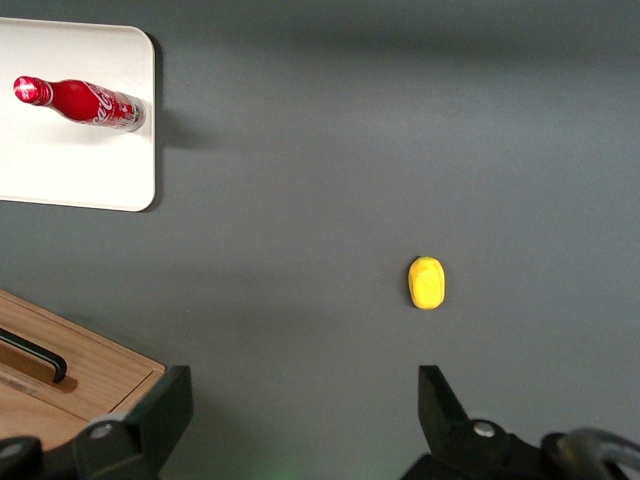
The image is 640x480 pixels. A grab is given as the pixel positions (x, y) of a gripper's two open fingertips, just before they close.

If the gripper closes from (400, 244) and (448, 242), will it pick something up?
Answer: No

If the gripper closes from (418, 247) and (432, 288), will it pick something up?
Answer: No

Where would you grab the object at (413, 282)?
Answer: [[401, 280], [448, 279]]

